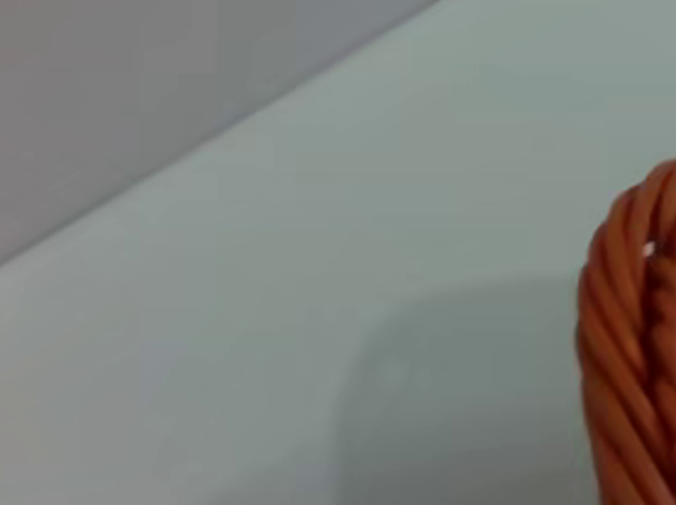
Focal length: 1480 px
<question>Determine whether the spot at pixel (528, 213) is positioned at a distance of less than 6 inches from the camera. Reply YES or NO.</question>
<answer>NO</answer>
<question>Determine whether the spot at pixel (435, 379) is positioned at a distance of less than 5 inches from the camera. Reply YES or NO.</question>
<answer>NO</answer>
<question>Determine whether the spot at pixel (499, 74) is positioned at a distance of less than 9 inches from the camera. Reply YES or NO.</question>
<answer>NO</answer>
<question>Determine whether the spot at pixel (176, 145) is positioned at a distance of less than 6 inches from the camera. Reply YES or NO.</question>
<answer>NO</answer>
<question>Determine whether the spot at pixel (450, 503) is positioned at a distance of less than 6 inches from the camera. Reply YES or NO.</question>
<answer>NO</answer>
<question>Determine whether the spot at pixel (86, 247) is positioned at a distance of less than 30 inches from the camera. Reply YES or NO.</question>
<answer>YES</answer>
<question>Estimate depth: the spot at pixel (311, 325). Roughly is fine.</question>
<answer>12 inches</answer>
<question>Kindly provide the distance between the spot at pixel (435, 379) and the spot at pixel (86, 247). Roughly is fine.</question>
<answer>3 inches</answer>
